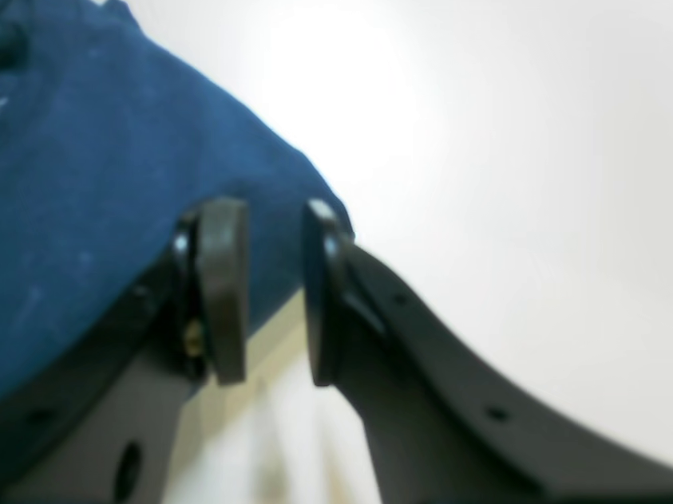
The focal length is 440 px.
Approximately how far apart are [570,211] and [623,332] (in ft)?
0.176

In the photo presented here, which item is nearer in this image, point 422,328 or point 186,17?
point 422,328

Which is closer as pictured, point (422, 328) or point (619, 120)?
point (422, 328)

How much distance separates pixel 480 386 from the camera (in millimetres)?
64

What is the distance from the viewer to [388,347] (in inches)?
2.92

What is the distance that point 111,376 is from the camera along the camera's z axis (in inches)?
2.35

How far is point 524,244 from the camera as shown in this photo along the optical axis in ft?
0.663

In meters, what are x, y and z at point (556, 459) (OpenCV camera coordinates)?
(0.024, 0.023, 0.052)

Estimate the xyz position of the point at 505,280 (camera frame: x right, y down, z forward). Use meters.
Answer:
(0.070, 0.012, 0.198)

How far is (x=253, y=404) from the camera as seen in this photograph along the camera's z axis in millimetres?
180

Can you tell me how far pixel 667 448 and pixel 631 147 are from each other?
0.125 metres

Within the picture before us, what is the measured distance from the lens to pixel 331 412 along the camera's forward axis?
0.592 feet

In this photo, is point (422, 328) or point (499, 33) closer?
point (422, 328)

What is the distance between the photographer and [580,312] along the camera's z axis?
7.69 inches

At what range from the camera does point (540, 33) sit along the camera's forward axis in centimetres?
23.0

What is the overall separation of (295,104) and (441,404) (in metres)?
0.185

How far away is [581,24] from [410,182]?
117mm

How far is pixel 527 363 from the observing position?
18.8 centimetres

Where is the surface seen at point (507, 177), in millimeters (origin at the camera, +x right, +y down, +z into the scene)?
(75, -33, 210)

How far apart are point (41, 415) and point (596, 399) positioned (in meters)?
0.197

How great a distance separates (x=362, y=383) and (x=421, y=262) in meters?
0.117
